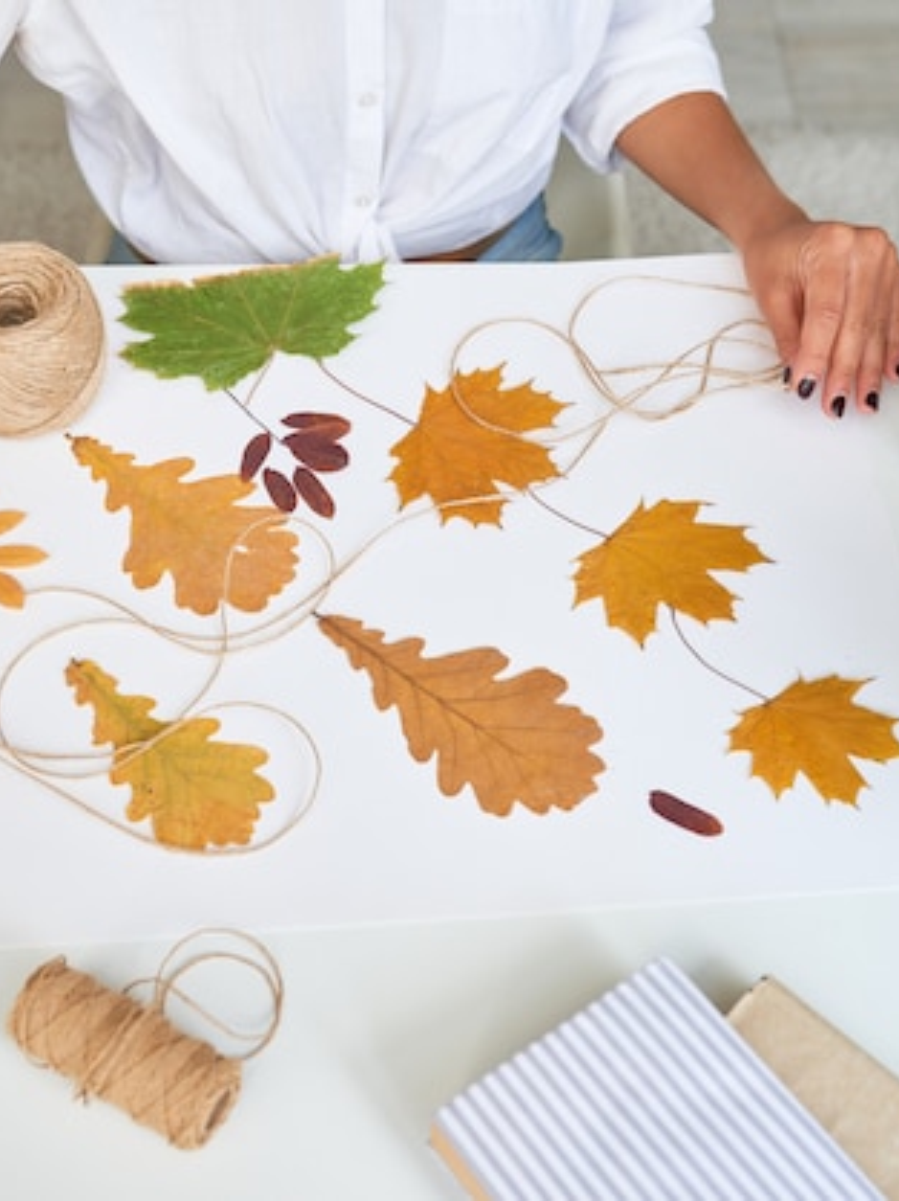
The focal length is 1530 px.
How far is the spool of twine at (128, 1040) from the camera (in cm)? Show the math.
Opposite edges: (7, 1022), (281, 1022)
Real size ≈ 11.7 cm
Apparent size = 281 − 7 = 274 px
Distance = focal length × real size / apparent size = 1530 × 11.7 / 274 = 65.3 cm
